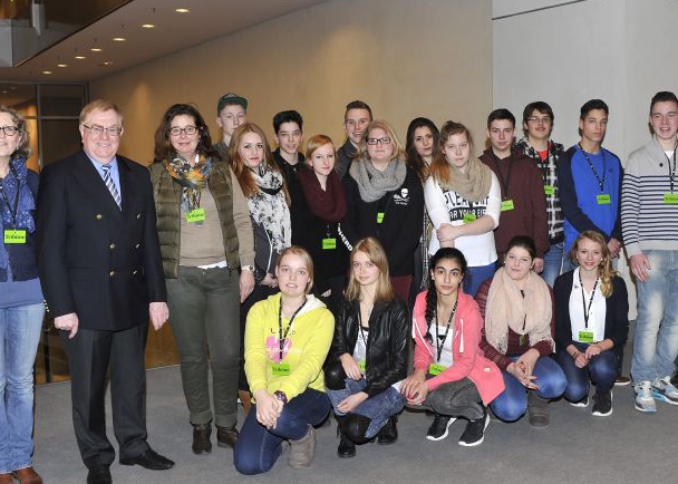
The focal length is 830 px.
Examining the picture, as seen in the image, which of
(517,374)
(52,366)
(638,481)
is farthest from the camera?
(52,366)

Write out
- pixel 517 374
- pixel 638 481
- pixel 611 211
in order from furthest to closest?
1. pixel 611 211
2. pixel 517 374
3. pixel 638 481

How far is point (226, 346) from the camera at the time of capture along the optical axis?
13.2ft

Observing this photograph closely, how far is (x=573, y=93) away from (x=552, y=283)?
174 centimetres

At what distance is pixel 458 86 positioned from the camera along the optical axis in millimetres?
7920

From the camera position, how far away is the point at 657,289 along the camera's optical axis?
474 centimetres

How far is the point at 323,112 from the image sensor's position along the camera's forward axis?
9999mm

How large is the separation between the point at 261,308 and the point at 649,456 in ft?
6.36

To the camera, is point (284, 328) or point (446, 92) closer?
point (284, 328)

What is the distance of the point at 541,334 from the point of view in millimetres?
4433

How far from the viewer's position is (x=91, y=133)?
352 centimetres

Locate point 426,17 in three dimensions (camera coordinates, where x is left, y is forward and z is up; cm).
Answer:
(-88, 828, 225)

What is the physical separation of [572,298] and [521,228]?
60 centimetres

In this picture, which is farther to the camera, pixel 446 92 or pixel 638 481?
pixel 446 92

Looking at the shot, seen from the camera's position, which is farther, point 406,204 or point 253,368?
point 406,204

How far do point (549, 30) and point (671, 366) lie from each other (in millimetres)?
2877

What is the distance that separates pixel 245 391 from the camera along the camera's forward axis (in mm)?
4600

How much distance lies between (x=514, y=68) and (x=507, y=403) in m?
3.45

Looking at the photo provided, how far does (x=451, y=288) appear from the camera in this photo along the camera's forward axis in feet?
13.5

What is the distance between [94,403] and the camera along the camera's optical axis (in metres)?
3.64

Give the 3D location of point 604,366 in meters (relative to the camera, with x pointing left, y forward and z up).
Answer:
(-1.43, 4.44, -0.67)

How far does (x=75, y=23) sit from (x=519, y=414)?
32.2 feet

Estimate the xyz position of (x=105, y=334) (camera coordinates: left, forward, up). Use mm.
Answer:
(1018, 3622, -401)
